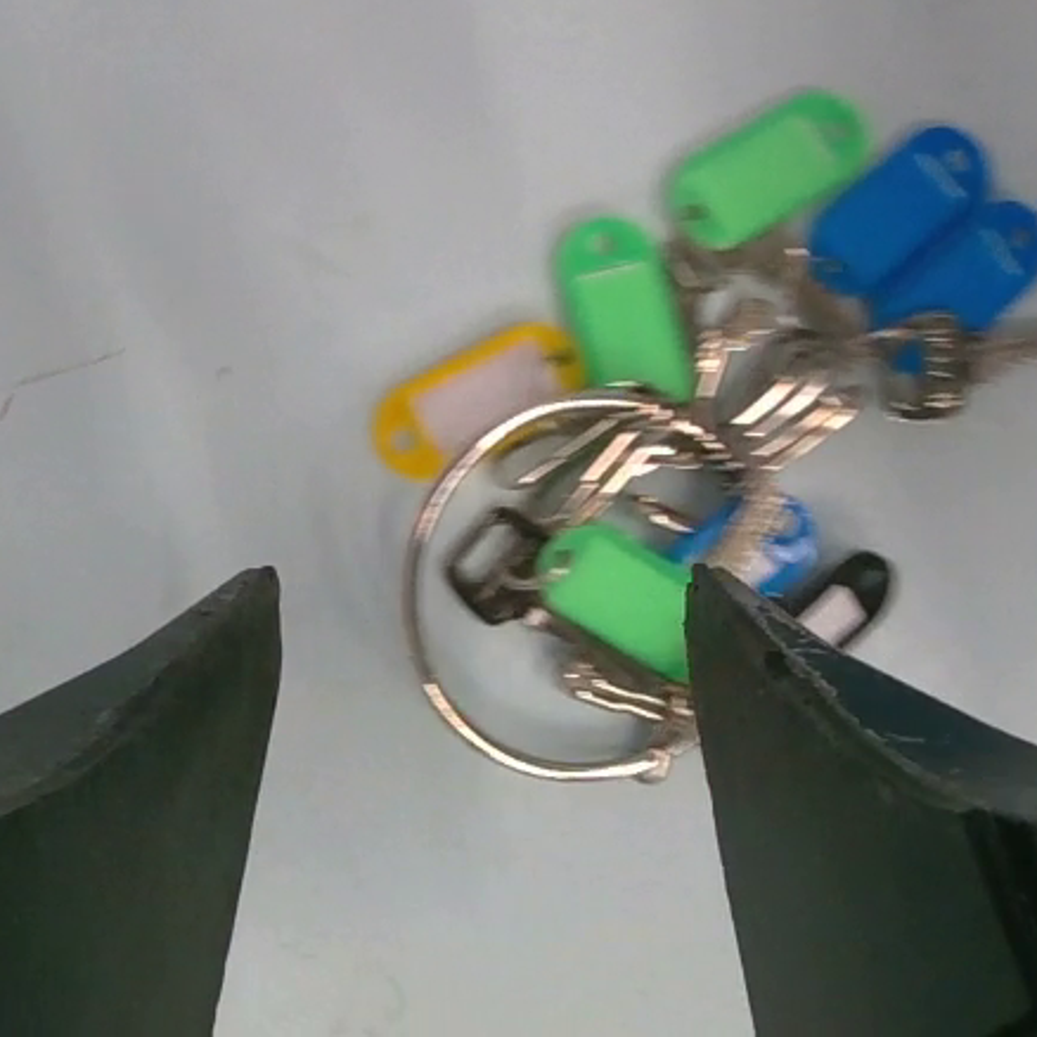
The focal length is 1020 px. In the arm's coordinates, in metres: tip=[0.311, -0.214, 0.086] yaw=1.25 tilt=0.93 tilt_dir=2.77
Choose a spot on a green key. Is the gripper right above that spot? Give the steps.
Green key: at (768, 171)
Going straight down, the gripper lands at: (466, 577)
Gap right in the picture ≈ 0.066 m
Gap up in the picture ≈ 0.088 m
Picture right, in the arm's axes = (cos(yaw), sin(yaw)) = (cos(1.25), sin(1.25)) = (0.315, 0.949)
Picture up, in the arm's axes = (-sin(yaw), cos(yaw)) = (-0.949, 0.315)
Move = gap right × picture right + gap up × picture up = 0.066 × (0.315, 0.949) + 0.088 × (-0.949, 0.315) = (-0.063, 0.090) m
New position = tip + move = (0.311, -0.214) + (-0.063, 0.090) = (0.248, -0.124) m
Length of the move = √((-0.063)² + 0.090²) = 0.110 m
Lined up (within 0.02 m)? 0.110 ≥ 0.02, so no
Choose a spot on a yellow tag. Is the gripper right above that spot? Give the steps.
Yellow tag: at (510, 372)
Going straight down, the gripper lands at: (466, 577)
Gap right in the picture ≈ 0.010 m
Gap up in the picture ≈ 0.044 m
Picture right, in the arm's axes = (cos(yaw), sin(yaw)) = (cos(1.25), sin(1.25)) = (0.315, 0.949)
Picture up, in the arm's axes = (-sin(yaw), cos(yaw)) = (-0.949, 0.315)
Move = gap right × picture right + gap up × picture up = 0.010 × (0.315, 0.949) + 0.044 × (-0.949, 0.315) = (-0.039, 0.023) m
New position = tip + move = (0.311, -0.214) + (-0.039, 0.023) = (0.272, -0.191) m
Length of the move = √((-0.039)² + 0.023²) = 0.045 m
Lined up (within 0.02 m)? 0.045 ≥ 0.02, so no
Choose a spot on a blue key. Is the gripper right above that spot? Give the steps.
Blue key: at (922, 190)
Going straight down, the gripper lands at: (466, 577)
Gap right in the picture ≈ 0.102 m
Gap up in the picture ≈ 0.084 m
Picture right, in the arm's axes = (cos(yaw), sin(yaw)) = (cos(1.25), sin(1.25)) = (0.315, 0.949)
Picture up, in the arm's axes = (-sin(yaw), cos(yaw)) = (-0.949, 0.315)
Move = gap right × picture right + gap up × picture up = 0.102 × (0.315, 0.949) + 0.084 × (-0.949, 0.315) = (-0.048, 0.123) m
New position = tip + move = (0.311, -0.214) + (-0.048, 0.123) = (0.263, -0.091) m
Length of the move = √((-0.048)² + 0.123²) = 0.132 m
Lined up (within 0.02 m)? 0.132 ≥ 0.02, so no
